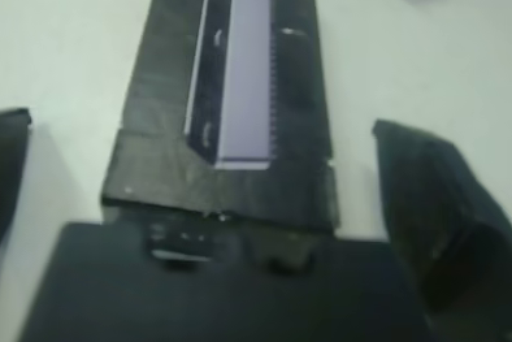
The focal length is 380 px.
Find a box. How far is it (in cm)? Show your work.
Position in the image: (222, 139)
Edges: (134, 72), (326, 114)
Apparent span = √((326 - 134)² + (114 - 72)²) = 197 px
True span ≈ 5.3 cm
Distance from the camera = focal length × true span / apparent span = 380 × 5.3 / 197 = 10.2 cm
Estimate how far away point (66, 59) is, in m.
0.135
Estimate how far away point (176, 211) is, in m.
0.084
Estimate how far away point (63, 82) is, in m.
0.129
